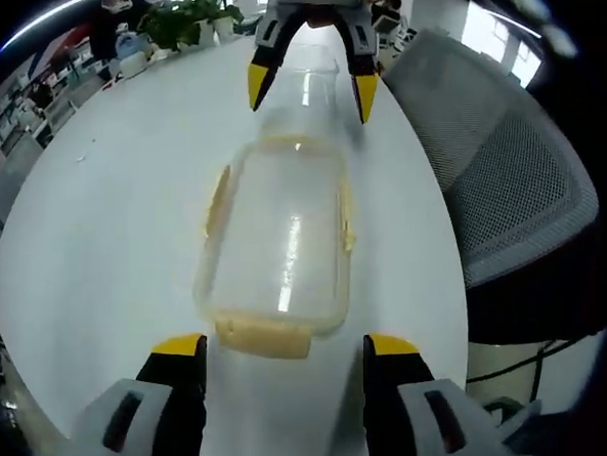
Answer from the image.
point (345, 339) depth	0.134 m.
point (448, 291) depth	0.151 m.
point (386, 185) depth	0.202 m.
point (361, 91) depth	0.166 m.
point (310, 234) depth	0.173 m.
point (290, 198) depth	0.189 m.
